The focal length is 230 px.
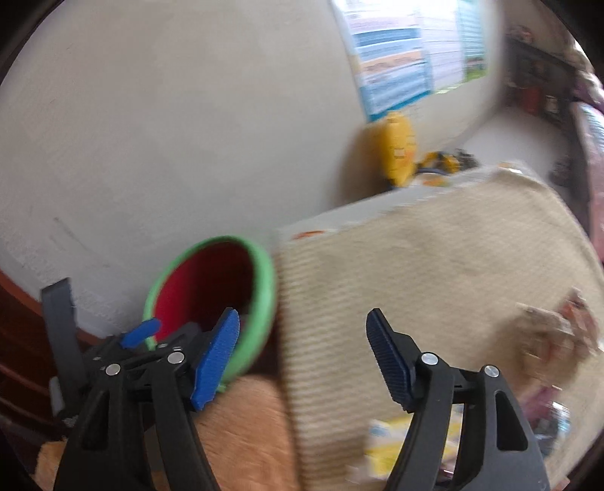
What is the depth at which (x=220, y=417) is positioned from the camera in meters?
0.200

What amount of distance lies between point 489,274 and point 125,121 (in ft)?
2.001

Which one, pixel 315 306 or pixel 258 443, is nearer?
pixel 258 443

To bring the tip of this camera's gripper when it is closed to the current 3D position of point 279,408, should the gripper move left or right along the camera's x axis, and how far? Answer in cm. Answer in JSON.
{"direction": "left", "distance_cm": 2.7}

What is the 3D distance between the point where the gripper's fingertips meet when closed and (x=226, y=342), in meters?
0.049

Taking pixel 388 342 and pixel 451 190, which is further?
pixel 451 190

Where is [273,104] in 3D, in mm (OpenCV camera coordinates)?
(-62, -319, 419)

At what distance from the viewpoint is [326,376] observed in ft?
0.737

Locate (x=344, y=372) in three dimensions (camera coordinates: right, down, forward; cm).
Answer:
(4.5, 12.6, 22.1)

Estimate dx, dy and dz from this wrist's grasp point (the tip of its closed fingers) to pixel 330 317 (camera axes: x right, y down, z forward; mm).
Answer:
(31, 37, 134)

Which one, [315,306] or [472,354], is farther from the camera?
[315,306]

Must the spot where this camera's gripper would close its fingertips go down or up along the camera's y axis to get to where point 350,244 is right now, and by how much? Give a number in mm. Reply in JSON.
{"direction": "up", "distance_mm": 50}

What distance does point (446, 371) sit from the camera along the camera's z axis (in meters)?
0.062

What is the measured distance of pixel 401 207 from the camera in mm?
317

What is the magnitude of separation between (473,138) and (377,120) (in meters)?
0.941

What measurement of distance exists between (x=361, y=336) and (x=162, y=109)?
0.480 metres

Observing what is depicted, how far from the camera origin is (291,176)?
0.562 metres

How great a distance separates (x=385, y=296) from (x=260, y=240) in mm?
436

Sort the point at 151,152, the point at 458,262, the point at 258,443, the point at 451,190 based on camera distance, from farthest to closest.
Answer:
1. the point at 151,152
2. the point at 451,190
3. the point at 458,262
4. the point at 258,443

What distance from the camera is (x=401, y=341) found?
83 millimetres

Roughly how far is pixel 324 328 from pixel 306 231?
15.3cm

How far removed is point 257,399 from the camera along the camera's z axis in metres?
0.220

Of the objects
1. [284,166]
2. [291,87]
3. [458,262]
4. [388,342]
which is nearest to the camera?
[388,342]

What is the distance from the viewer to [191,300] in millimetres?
412

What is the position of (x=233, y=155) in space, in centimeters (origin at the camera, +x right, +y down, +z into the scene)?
(-14.7, -20.9, 44.8)

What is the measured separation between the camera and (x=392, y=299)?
0.819 ft

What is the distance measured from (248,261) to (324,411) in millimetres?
254
